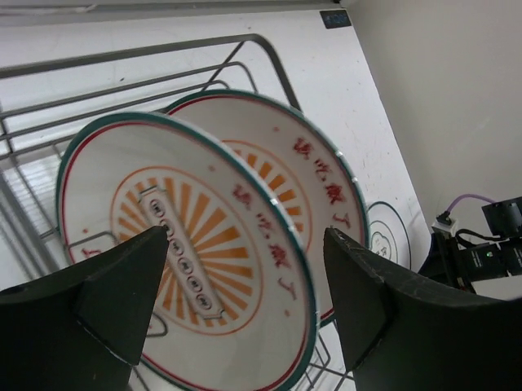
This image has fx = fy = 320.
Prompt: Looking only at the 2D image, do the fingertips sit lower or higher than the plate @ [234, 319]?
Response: The fingertips are higher in the 2D image.

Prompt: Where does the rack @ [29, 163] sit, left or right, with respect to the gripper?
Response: Left.

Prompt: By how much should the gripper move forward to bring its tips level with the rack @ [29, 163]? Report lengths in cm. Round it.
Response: That'd be 10 cm.

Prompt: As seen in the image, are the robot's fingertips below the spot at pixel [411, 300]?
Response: No.

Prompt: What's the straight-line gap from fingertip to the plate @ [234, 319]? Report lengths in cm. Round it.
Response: It's 8 cm.

